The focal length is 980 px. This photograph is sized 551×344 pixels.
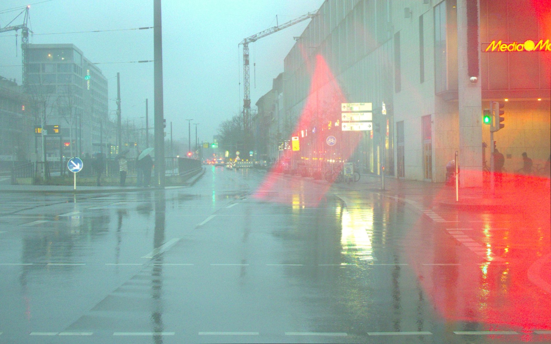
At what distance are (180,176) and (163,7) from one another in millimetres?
10466

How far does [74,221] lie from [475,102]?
18823 millimetres

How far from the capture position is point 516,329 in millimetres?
8556

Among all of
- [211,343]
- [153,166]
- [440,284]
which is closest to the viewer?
[211,343]

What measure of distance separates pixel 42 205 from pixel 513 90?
23.7m

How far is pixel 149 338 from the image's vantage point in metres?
7.96

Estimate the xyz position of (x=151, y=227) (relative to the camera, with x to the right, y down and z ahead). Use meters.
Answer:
(-4.93, 2.35, 39.71)

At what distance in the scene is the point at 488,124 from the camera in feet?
147

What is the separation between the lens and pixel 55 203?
39150mm

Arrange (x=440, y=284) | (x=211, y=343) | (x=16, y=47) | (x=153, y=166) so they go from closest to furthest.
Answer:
(x=211, y=343), (x=16, y=47), (x=153, y=166), (x=440, y=284)

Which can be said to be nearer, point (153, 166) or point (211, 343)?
point (211, 343)

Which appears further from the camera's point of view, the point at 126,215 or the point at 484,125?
the point at 484,125

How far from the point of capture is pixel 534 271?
1291cm

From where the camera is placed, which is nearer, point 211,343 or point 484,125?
point 211,343

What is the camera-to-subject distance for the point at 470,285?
45086 millimetres

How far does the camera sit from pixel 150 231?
39684 mm

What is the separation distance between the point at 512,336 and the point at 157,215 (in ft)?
122

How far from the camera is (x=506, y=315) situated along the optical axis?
363 inches

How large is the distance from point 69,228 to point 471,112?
1887 cm

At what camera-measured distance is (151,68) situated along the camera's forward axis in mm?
39686

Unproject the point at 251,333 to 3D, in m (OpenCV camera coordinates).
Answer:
(-0.18, 1.37, 8.22)

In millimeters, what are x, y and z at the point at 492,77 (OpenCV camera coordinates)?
(10764, -4446, 48428)

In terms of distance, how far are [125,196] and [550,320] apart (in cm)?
3195
